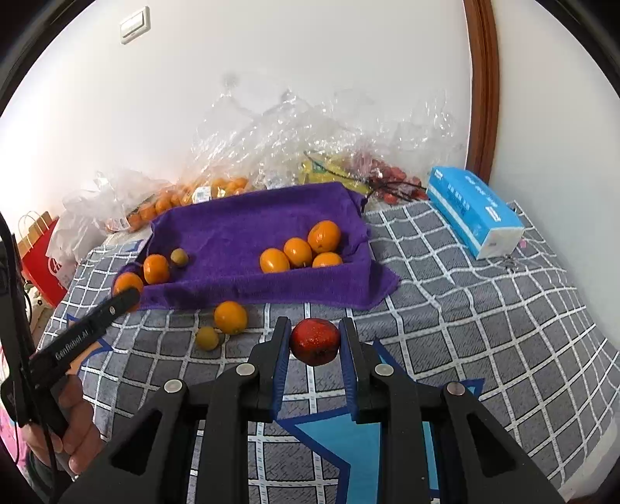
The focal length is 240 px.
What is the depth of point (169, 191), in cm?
46.8
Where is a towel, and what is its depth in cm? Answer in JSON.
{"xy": [240, 229], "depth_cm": 36.2}
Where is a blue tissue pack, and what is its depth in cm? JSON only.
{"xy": [475, 211], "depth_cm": 24.8}
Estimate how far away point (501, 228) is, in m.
0.223
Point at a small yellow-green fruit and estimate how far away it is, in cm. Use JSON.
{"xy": [206, 338], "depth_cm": 20.9}
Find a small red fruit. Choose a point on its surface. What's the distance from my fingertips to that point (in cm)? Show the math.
Where the fingertips would meet: at (316, 330), depth ≈ 12.9 cm
Small red fruit: at (315, 341), depth ≈ 10.0 cm
Ahead = object depth - fingertip depth = 10.0 - 12.9 = -2.9 cm
Right of the fingertips ≈ -0.1 cm
Down from the fingertips ≈ -0.3 cm
Distance = √(ahead² + right² + down²) = √((-2.9)² + (-0.1)² + (-0.3)²) = 2.9 cm
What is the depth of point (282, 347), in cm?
8.9
